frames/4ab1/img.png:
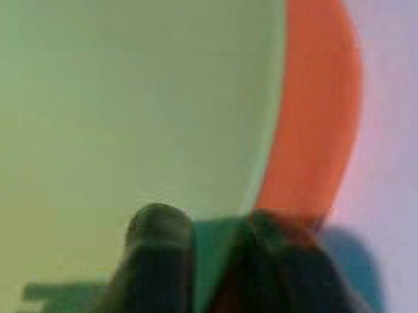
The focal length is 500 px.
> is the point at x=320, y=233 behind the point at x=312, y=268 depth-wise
yes
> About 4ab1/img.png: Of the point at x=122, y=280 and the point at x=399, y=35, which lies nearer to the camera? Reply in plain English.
That would be the point at x=122, y=280.
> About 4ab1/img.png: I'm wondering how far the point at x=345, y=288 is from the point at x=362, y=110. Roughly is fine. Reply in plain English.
About 0.06 meters.
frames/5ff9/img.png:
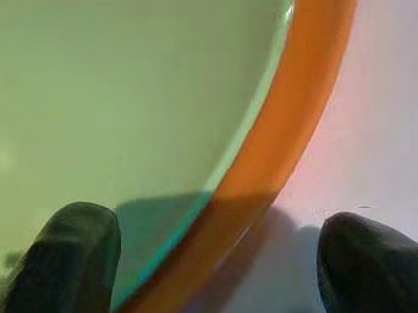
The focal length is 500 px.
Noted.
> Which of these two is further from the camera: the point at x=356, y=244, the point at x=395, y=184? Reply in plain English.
the point at x=395, y=184
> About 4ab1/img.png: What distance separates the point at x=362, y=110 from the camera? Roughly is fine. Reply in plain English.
Roughly 0.12 meters from the viewpoint.
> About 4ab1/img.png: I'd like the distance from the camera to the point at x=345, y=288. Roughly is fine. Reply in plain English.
0.07 meters.
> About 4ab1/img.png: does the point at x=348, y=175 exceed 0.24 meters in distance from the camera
no
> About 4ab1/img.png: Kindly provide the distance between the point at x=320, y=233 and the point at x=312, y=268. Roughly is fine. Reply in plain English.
It comes to 0.03 meters.
